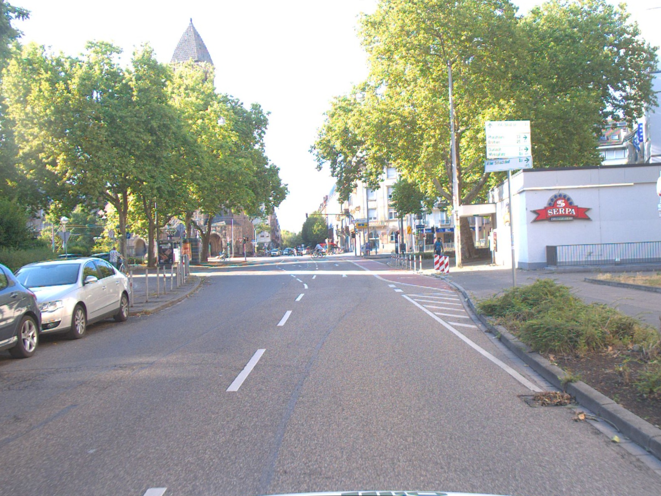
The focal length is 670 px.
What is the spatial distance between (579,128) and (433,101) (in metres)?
8.46

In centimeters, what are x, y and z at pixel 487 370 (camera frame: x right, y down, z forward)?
(196, 146, 824)

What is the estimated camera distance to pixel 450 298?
1941 cm

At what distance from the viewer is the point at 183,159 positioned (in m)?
60.2

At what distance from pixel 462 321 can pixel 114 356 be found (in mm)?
6943

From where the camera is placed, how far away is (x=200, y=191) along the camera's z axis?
6095cm

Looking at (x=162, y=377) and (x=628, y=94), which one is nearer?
(x=162, y=377)

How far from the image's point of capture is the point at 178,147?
58.9m

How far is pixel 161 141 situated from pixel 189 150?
6.98 meters

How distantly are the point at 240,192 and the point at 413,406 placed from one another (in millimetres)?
60753

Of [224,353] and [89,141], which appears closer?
[224,353]

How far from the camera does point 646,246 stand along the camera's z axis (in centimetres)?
2988

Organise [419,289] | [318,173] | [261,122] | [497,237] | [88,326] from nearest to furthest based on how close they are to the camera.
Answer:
[88,326] → [419,289] → [497,237] → [318,173] → [261,122]

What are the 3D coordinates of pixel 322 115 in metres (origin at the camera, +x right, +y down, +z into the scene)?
(-0.58, -8.61, 45.65)

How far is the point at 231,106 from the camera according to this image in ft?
260

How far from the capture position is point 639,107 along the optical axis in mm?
41150

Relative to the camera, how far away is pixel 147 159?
2085 inches

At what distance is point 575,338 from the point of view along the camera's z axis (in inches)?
340

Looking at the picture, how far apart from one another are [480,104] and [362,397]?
33968mm

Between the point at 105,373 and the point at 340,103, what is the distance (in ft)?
141

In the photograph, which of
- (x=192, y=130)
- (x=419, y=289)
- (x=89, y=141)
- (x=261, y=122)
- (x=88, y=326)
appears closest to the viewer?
(x=88, y=326)

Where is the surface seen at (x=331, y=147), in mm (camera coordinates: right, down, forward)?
(114, -6793, 47355)

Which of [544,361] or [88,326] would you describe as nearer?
[544,361]
